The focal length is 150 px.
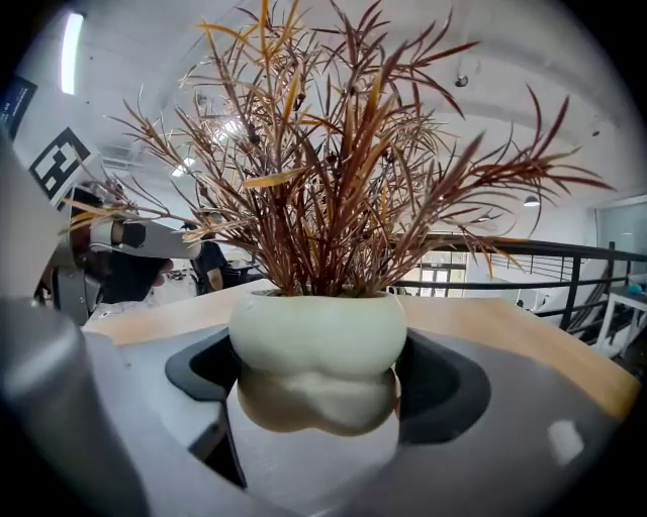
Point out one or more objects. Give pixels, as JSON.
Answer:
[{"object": "potted flower", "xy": [318, 328]}]

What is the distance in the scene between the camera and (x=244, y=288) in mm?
654
